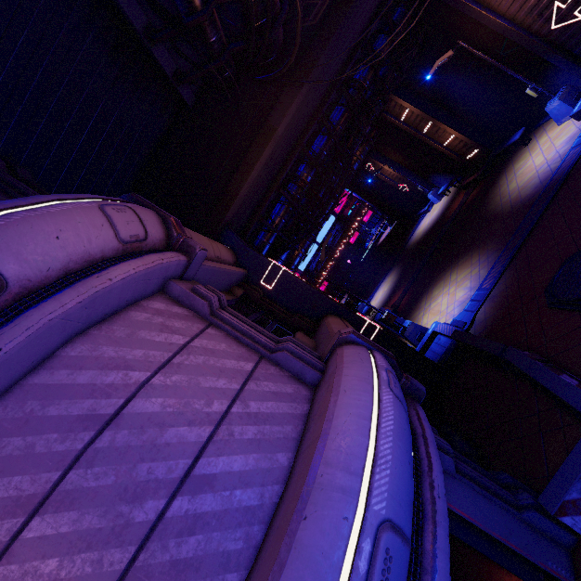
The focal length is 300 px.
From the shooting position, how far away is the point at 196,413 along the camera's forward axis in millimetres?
3493

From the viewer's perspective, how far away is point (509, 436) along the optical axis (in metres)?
6.69

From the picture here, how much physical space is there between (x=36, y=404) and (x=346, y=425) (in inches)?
127

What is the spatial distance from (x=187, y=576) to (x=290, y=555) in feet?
3.68

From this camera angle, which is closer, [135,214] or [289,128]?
[135,214]

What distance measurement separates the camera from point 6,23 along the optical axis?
17.5 ft

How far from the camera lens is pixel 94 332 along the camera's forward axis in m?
3.70

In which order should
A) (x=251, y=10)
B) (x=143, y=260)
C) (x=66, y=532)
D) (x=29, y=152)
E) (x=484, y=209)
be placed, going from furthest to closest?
(x=484, y=209)
(x=251, y=10)
(x=29, y=152)
(x=143, y=260)
(x=66, y=532)

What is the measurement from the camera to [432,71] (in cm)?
1295

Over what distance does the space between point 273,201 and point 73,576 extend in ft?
41.6

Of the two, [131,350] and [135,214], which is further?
[135,214]

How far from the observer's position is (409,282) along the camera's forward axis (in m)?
19.8

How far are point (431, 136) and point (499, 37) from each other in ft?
24.0

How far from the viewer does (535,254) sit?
959 cm

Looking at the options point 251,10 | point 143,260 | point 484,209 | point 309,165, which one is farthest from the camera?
point 484,209

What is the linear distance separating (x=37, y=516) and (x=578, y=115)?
60.8 ft

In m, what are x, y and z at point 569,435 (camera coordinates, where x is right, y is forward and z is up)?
(5.27, 5.57, -2.74)

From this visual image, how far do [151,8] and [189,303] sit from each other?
24.3 ft

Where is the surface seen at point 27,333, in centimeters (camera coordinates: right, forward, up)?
(-255, 288, -42)

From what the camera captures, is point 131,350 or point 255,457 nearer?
point 255,457

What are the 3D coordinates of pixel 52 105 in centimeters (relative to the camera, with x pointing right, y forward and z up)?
(-534, 671, 415)

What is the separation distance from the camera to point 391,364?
16.8 ft

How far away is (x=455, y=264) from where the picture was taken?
14.9m
